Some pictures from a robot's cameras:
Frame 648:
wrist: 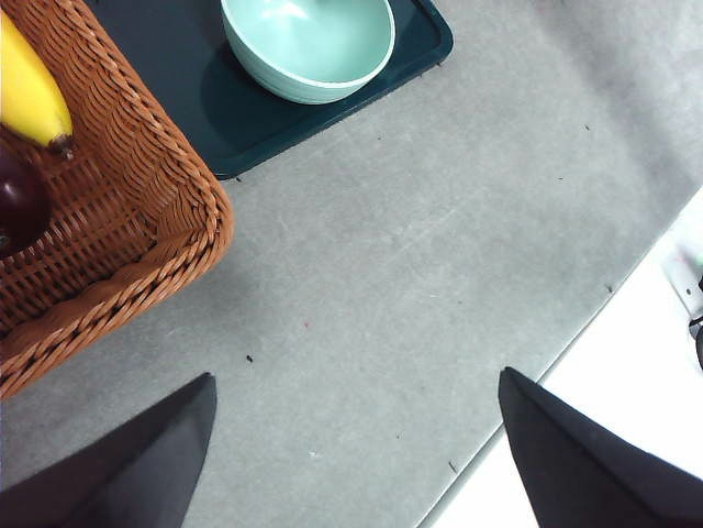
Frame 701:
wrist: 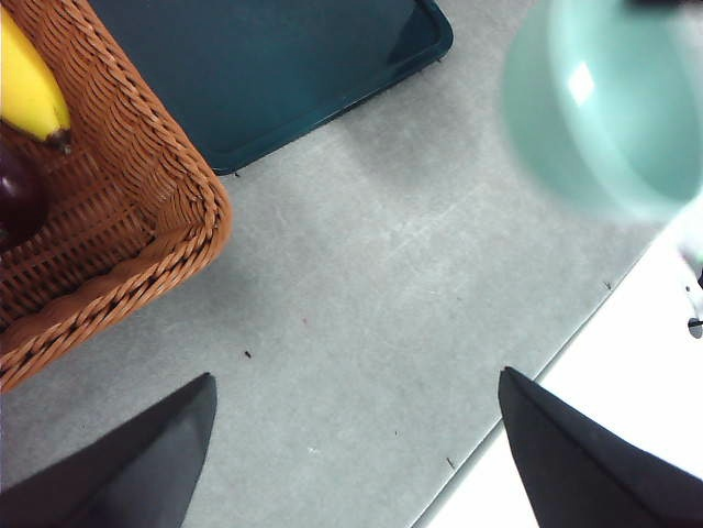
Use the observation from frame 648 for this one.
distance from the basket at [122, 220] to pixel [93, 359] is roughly 8 centimeters
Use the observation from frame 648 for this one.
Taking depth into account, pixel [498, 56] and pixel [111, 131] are 35 centimeters apart.
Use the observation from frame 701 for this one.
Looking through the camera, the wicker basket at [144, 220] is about 30 centimeters away.
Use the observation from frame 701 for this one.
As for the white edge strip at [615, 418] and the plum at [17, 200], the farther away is the white edge strip.
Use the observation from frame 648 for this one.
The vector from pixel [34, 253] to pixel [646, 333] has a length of 47 centimeters.
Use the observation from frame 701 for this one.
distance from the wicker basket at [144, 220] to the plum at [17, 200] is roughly 7 centimeters
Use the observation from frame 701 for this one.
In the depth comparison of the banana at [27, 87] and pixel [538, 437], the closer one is pixel [538, 437].
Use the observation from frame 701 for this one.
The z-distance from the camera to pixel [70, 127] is 30 centimeters.
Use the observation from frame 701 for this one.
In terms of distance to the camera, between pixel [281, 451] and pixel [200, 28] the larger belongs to pixel [200, 28].
